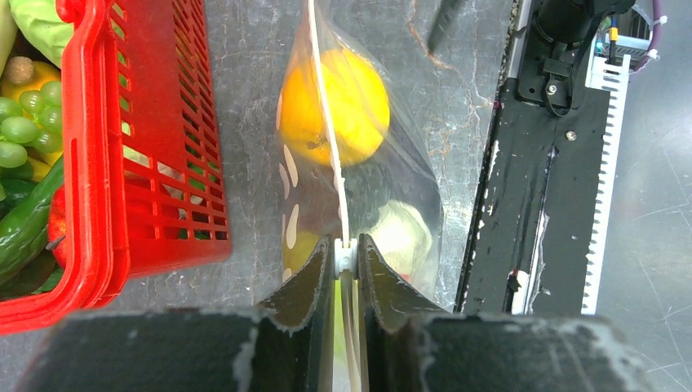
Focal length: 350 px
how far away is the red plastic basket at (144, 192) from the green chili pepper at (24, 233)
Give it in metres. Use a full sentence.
distance from the green chili pepper at (24, 233) to the red plastic basket at (144, 192) is roughly 0.102 m
